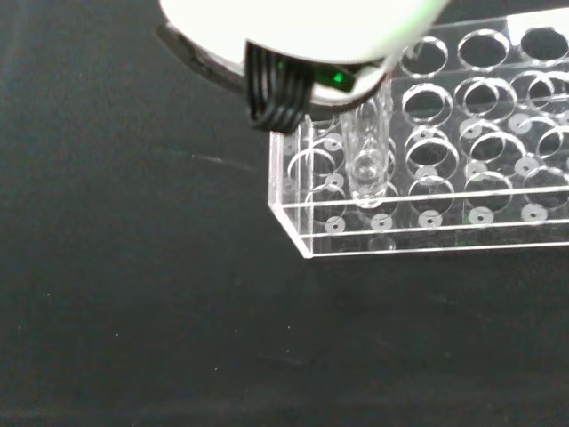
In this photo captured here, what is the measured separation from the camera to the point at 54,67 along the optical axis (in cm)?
37.6

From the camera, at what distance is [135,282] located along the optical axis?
0.303 metres

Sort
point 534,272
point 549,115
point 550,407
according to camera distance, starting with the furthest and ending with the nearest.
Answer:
1. point 549,115
2. point 534,272
3. point 550,407

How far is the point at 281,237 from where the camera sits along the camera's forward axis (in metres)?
0.293

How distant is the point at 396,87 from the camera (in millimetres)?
305

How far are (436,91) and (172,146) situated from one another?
0.516 ft

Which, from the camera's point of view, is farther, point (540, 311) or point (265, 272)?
point (265, 272)

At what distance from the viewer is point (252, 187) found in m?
0.308

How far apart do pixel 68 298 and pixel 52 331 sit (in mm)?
19

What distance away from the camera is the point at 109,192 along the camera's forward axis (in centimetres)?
32.9

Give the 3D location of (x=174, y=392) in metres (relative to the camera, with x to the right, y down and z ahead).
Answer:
(-0.057, 0.090, 0.276)

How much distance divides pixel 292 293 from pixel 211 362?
0.054 m

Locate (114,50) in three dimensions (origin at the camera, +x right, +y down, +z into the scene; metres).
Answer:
(-0.116, -0.111, 0.369)

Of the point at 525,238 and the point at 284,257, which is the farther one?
the point at 284,257

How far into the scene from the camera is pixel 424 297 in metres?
0.265

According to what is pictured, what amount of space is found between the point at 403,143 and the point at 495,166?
4.8cm

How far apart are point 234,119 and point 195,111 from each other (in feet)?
0.089

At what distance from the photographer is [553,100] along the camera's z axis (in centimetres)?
28.3

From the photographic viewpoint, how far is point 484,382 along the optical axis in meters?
0.246

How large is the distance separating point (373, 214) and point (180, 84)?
0.505 feet

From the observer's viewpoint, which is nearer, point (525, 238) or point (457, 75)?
point (525, 238)

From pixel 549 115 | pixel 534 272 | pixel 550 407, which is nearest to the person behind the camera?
pixel 550 407

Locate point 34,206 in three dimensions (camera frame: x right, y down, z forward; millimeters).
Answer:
(-155, -5, 337)
